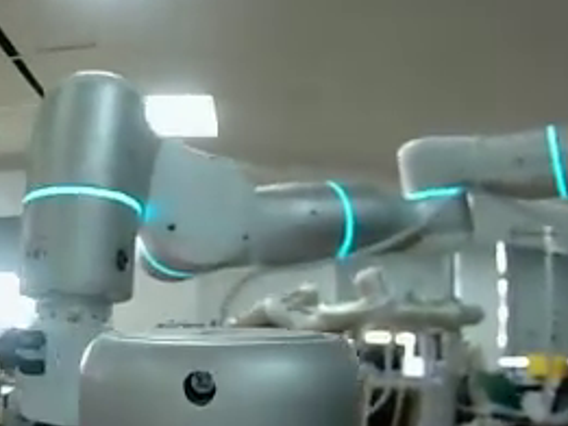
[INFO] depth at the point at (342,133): 363 centimeters
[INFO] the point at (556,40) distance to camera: 217 centimeters
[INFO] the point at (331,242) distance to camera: 54 centimeters
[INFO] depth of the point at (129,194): 34 centimeters
